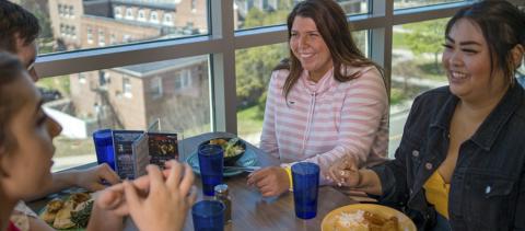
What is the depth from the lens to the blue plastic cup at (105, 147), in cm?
173.2
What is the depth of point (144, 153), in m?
1.631
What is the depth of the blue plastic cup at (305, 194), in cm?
139.5
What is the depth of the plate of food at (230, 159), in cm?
177.2
